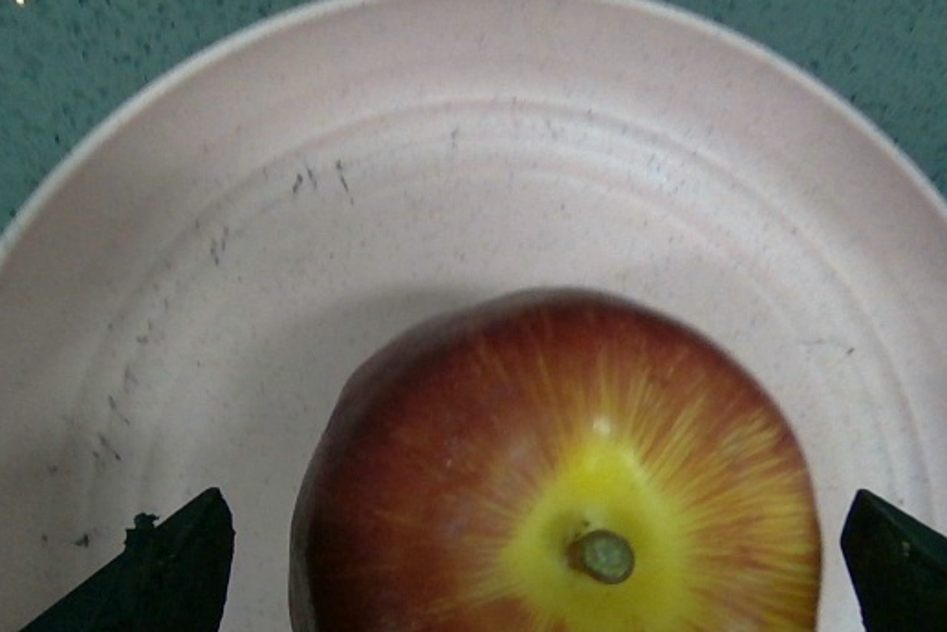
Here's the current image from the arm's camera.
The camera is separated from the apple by 9 cm.
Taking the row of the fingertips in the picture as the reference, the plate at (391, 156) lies above it.
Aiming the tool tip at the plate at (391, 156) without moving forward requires 3 cm to the left and 3 cm up.
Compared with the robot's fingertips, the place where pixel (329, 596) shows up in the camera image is lower.
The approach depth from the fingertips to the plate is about 8 cm.
